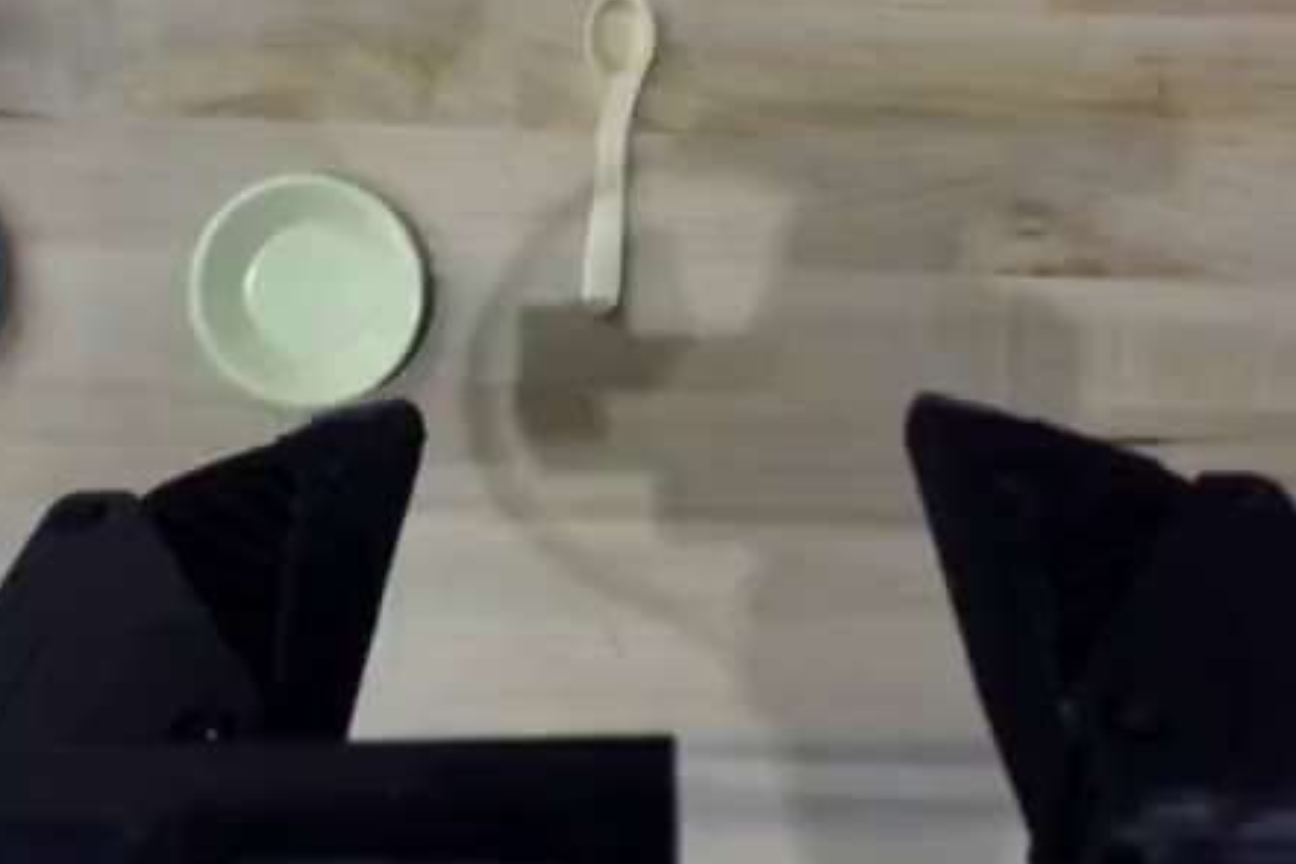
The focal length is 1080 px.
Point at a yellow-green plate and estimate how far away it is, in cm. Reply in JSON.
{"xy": [312, 286], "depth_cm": 37.3}
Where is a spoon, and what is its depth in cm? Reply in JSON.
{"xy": [609, 145], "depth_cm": 37.0}
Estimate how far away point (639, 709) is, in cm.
39.1
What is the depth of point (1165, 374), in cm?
38.0
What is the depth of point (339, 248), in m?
0.37
